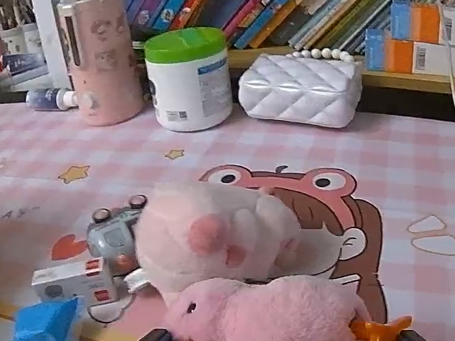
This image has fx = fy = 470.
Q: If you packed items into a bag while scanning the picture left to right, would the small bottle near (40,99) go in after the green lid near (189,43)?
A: no
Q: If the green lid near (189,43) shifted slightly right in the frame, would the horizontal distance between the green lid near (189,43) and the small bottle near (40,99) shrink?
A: no
